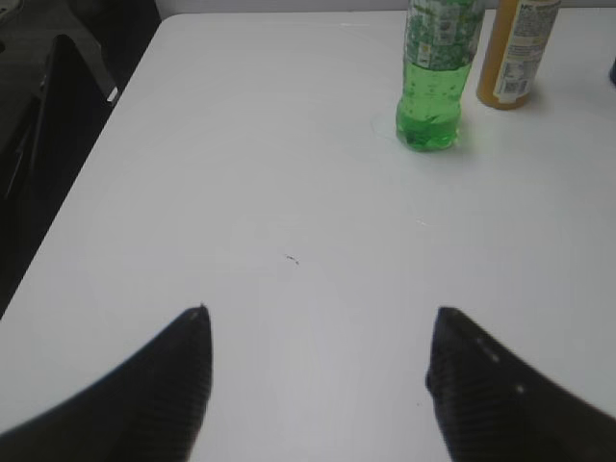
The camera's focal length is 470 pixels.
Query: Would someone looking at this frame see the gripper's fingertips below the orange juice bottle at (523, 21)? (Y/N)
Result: Y.
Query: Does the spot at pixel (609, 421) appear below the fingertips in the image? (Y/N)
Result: Y.
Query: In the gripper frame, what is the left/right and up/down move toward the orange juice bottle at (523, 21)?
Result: In the tool frame, pointing the fingers straight at the orange juice bottle at (523, 21) calls for a shift of 18.5 cm to the right and 8.7 cm up.
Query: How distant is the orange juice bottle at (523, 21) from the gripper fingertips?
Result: Around 41.3 cm to the orange juice bottle at (523, 21).
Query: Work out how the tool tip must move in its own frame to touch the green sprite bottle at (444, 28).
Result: Using the gripper's own axes, the move from the fingertips to the green sprite bottle at (444, 28) is 9.8 cm to the right, 8.0 cm up and 29.1 cm forward.
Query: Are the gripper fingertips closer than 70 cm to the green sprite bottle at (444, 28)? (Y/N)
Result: Y.
